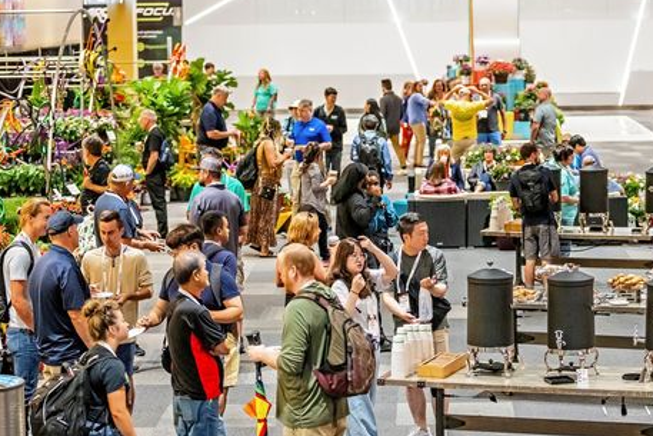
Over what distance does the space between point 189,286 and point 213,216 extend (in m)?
1.23

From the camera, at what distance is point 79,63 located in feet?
62.4

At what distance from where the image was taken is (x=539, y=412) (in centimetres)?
1048

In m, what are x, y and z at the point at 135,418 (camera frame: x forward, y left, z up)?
(10.60, 1.27, -1.33)

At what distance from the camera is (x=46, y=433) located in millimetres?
7445

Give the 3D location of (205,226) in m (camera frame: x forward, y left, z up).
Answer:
(9.28, 0.71, -0.05)

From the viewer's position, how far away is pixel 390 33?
39880 millimetres

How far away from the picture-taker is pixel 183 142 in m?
22.2

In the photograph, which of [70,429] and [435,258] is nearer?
[70,429]

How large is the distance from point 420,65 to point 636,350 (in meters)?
28.0

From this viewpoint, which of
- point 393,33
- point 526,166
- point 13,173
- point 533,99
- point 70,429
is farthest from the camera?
point 393,33

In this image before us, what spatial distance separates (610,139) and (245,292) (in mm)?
17114

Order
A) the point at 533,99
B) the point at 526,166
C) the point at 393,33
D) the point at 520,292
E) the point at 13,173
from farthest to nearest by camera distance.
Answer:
the point at 393,33 → the point at 533,99 → the point at 13,173 → the point at 526,166 → the point at 520,292

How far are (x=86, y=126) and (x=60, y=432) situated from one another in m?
11.3

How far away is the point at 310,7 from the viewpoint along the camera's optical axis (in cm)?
3980

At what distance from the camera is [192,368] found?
26.4ft

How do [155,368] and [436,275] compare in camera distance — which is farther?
[155,368]

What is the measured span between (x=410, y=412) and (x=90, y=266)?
2237 mm

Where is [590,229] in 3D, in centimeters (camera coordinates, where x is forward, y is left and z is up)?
(1440, -240, -10)

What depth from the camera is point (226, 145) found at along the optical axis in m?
20.6

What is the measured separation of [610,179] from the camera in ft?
55.1

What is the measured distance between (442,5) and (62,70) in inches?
842
